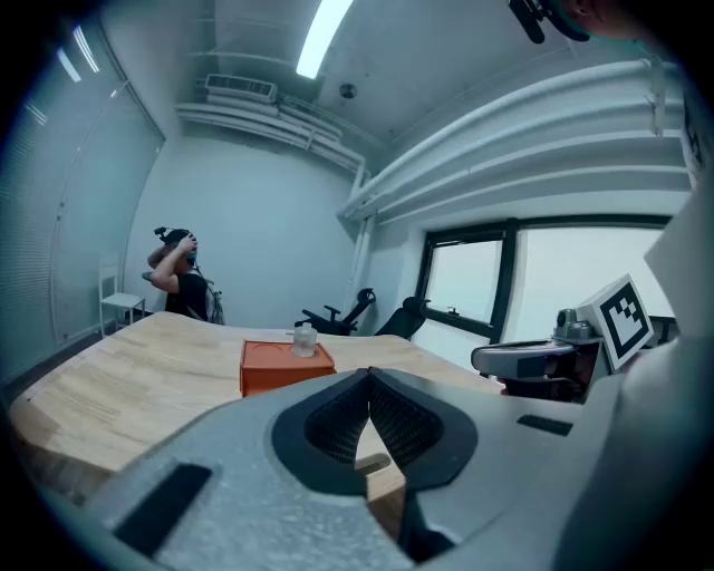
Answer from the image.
Where in the image do you see the jar, and how far from the camera (in meters)?
Answer:
[305, 337], 0.4 m
Give the pixel coordinates of the box.
Answer:
[287, 366]
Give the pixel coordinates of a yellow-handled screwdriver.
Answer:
I can't see the yellow-handled screwdriver here.
